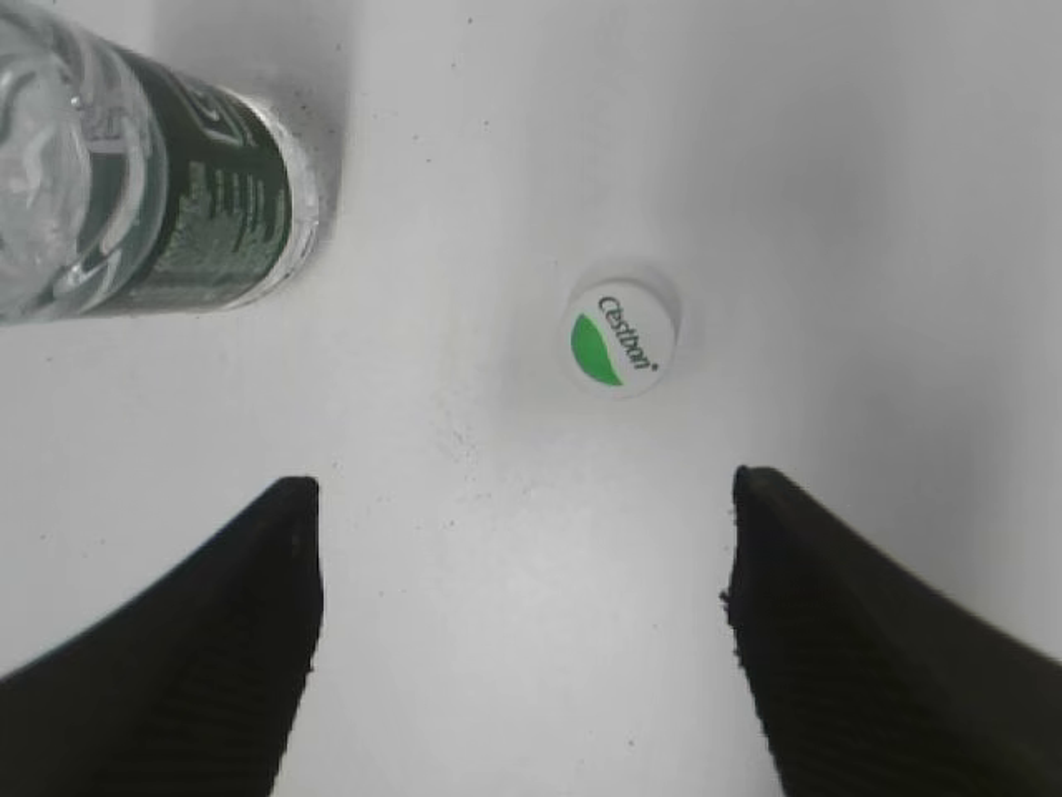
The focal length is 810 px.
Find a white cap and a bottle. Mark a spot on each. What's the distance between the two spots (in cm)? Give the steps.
White cap: at (618, 324), depth ≈ 20.8 cm
Bottle: at (156, 191), depth ≈ 15.3 cm
Offset in the image plane ≈ 9.4 cm
Depth offset = 20.8 - 15.3 = 5.5 cm
Distance = √(offset in the image plane² + depth offset²) = √(9.4² + 5.5²) = 10.9 cm
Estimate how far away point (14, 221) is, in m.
0.135
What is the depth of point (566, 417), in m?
0.227
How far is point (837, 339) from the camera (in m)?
0.214
